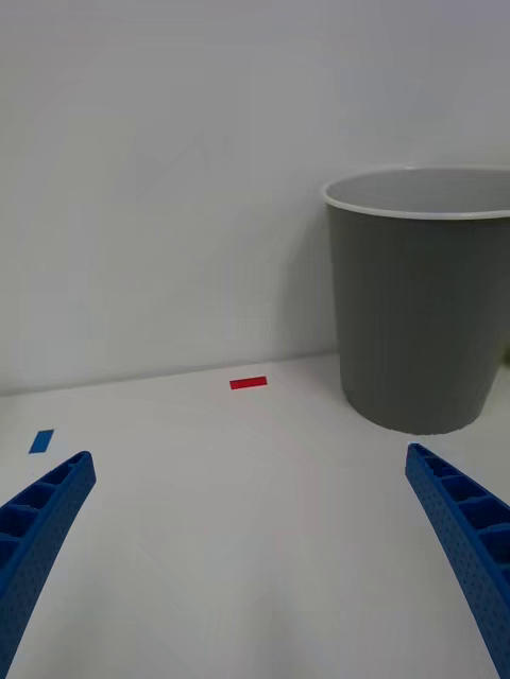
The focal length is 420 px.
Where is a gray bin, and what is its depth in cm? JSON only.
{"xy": [420, 301], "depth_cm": 34.1}
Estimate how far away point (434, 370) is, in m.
0.377
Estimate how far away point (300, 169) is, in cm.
44.6
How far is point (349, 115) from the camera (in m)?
0.429
